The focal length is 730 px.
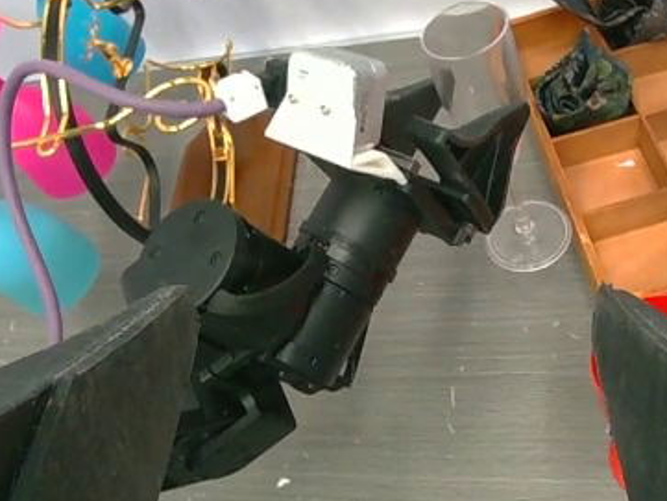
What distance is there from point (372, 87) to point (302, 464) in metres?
0.375

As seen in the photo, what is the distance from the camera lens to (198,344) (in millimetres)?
358

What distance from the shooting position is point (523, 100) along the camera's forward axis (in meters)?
0.440

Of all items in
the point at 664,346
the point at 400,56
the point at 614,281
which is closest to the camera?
the point at 664,346

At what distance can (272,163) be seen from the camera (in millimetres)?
779

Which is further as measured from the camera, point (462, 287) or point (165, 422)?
point (462, 287)

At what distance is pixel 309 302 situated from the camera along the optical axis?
366 millimetres

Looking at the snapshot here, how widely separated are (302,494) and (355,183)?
30.7 centimetres

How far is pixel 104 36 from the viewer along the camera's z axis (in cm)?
61.2

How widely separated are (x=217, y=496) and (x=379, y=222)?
338 millimetres

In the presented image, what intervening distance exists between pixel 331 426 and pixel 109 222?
1.228 ft

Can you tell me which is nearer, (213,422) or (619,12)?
(213,422)

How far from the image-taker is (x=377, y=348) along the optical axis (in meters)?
0.636

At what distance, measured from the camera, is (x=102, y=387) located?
0.110 m

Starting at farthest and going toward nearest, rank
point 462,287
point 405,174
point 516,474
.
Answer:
point 462,287 > point 516,474 > point 405,174

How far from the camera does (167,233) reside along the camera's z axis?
346mm

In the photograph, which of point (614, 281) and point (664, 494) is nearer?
point (664, 494)

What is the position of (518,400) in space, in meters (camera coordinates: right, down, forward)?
(0.147, 0.118, 0.569)

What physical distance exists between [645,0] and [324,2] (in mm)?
369

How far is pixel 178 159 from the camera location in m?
0.851

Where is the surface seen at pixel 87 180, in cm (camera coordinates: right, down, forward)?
(-18.2, -5.3, 56.0)

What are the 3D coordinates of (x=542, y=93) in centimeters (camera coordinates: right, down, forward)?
(19.6, -14.7, 65.9)

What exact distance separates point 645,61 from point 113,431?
682 millimetres
